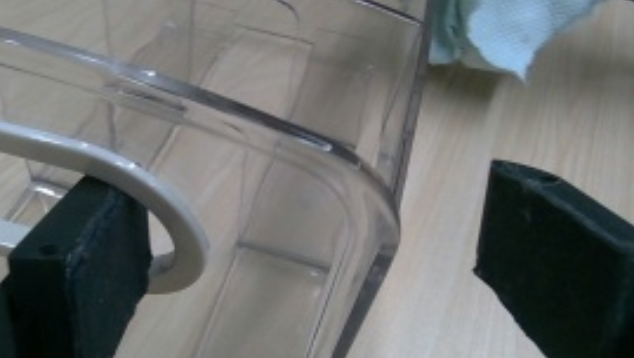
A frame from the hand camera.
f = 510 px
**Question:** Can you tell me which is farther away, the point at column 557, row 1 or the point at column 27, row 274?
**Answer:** The point at column 557, row 1.

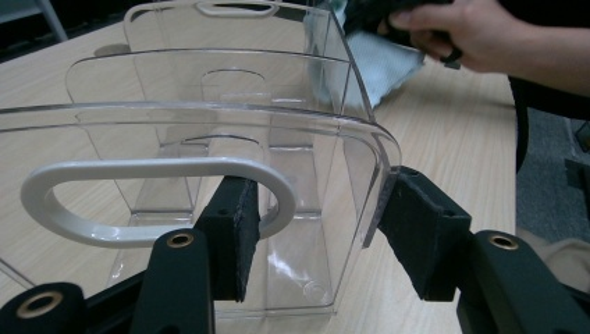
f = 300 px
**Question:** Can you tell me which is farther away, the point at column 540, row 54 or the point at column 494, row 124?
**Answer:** The point at column 494, row 124.

